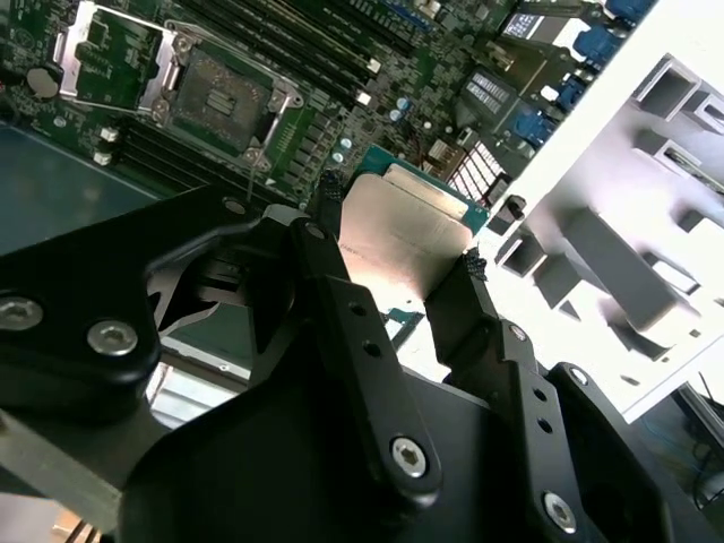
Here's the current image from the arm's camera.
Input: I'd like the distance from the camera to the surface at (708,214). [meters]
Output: Approx. 0.376 m
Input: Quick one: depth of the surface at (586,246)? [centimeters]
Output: Approx. 35.6 cm
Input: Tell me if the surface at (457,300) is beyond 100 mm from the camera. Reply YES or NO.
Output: YES
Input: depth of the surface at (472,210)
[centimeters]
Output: Approx. 14.1 cm
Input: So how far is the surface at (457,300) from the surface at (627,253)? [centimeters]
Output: Approx. 23.7 cm
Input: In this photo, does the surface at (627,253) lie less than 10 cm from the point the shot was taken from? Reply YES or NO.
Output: NO
